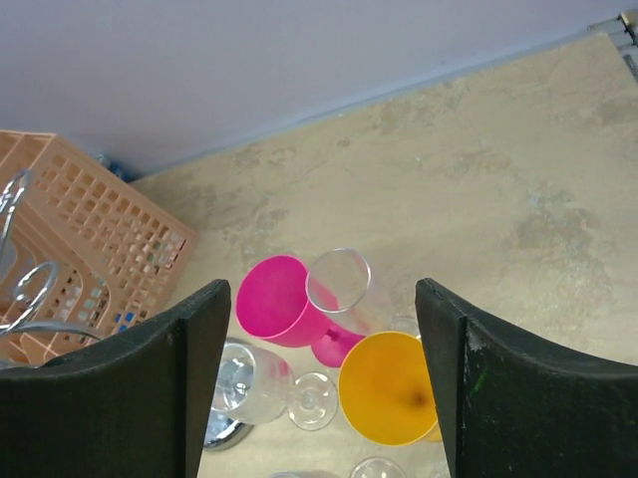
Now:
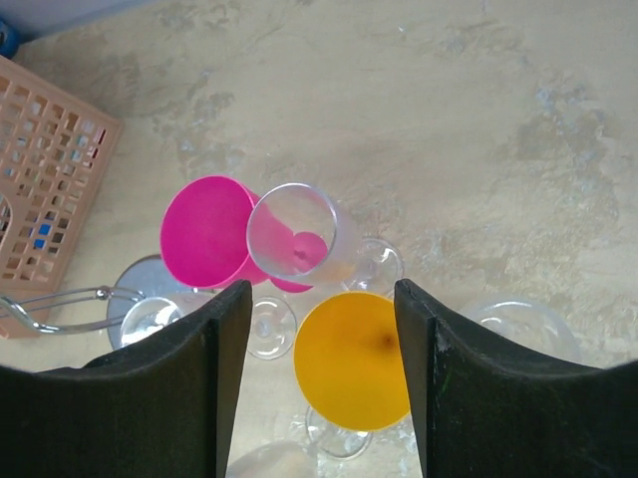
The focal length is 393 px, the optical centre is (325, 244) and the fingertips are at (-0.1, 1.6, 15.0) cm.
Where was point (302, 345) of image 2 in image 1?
[345, 384]
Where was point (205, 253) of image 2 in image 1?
[267, 320]
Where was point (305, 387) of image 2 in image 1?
[350, 415]
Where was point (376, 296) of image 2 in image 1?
[408, 336]
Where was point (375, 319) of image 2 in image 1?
[408, 374]
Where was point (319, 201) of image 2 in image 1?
[358, 260]
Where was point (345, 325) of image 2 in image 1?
[381, 373]
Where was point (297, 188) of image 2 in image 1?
[342, 252]
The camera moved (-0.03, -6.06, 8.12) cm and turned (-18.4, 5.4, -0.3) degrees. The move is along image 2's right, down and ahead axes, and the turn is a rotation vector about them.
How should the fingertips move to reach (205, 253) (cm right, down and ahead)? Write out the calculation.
Match in image 1: (267, 320)
Lens distortion: small
Without the rotation = (267, 320) rotated by (18.4, -5.4, 0.3) degrees = (229, 192)
Shift in y = 192 - 253 = -61 px
Pixels from centre = 192 - 244 = -52 px
Depth = (focal length * move down - pixels from centre * move ahead) / shift = (393 * (-6.06) - (-52) * 8.12) / (-61) = (-2381.58 - (-422.24)) / (-61) = -1959.34 / (-61) = 32.1 cm
Right of the camera = (x - centre x) * depth / focal length = (205 - 325) * 32.1 / 393 = -9.8 cm
Down from the camera = (y - centre y) * depth / focal length = (253 - 244) * 32.1 / 393 = 0.7 cm
From the fingertips = (right, down, depth) - fingertips = (-9.8, 0.7, 32.1) - (-0.1, 1.6, 15.0) = (-9.7, -0.9, 17.1) cm
Between the fingers? no
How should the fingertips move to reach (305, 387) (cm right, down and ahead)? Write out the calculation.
Match in image 1: (350, 415)
Lens distortion: small
Without the rotation = (350, 415) rotated by (18.4, -5.4, 0.3) degrees = (312, 279)
Shift in y = 279 - 387 = -108 px
Pixels from centre = 279 - 244 = 35 px
Depth = (focal length * move down - pixels from centre * move ahead) / shift = (393 * (-6.06) - 35 * 8.12) / (-108) = (-2381.58 - 284.2) / (-108) = -2665.78 / (-108) = 24.7 cm
Right of the camera = (x - centre x) * depth / focal length = (305 - 325) * 24.7 / 393 = -1.3 cm
Down from the camera = (y - centre y) * depth / focal length = (387 - 244) * 24.7 / 393 = 9.0 cm
From the fingertips = (right, down, depth) - fingertips = (-1.3, 9.0, 24.7) - (-0.1, 1.6, 15.0) = (-1.2, 7.4, 9.7) cm
Between the fingers? no
